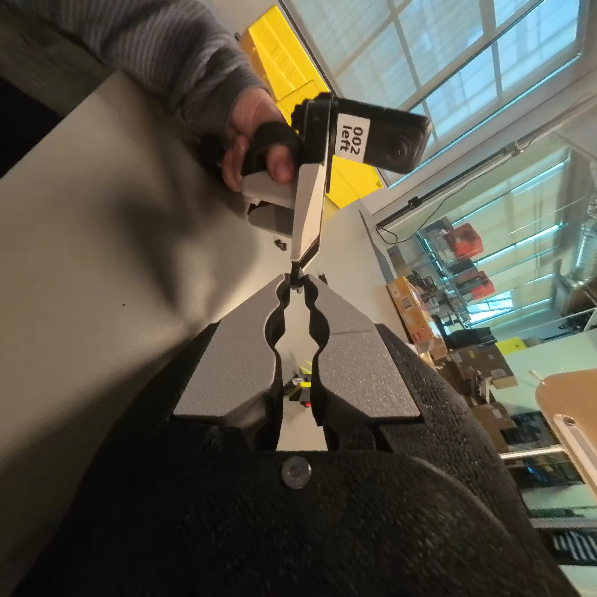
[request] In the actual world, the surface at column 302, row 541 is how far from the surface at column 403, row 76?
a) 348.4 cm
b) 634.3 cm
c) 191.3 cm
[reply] a)
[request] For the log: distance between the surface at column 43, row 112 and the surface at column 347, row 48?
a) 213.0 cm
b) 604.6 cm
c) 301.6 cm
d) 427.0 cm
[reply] c)
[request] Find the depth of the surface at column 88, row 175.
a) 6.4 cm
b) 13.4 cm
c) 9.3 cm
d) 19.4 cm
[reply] b)
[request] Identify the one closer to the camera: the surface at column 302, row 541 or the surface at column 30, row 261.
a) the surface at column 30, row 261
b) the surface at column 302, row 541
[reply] b)
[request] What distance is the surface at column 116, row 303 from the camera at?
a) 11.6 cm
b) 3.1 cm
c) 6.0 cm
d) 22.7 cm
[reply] a)
